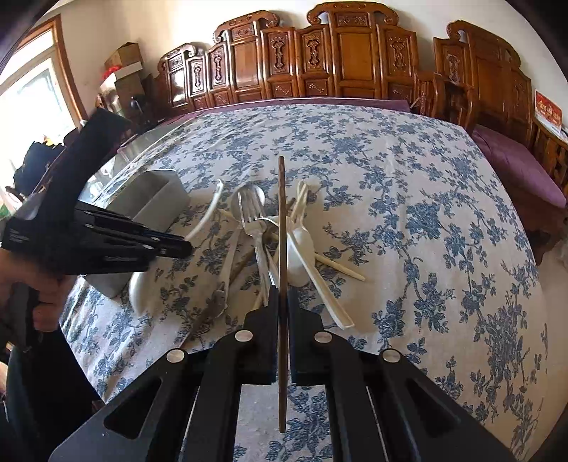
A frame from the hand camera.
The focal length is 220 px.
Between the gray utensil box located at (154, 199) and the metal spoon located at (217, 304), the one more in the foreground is the metal spoon.
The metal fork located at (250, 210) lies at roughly 0.263 m from the camera.
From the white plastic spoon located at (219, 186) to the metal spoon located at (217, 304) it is 0.201 m.
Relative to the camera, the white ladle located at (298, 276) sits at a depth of 0.196 m.
